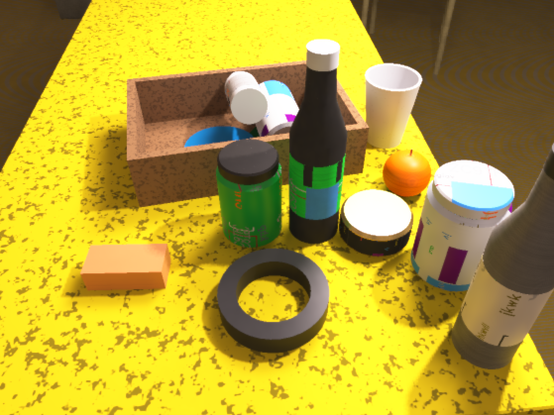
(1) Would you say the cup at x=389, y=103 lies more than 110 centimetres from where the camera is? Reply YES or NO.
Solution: NO
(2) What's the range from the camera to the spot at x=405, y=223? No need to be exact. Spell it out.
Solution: Fifty-five centimetres
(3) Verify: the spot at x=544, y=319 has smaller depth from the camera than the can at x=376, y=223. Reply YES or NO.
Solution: NO
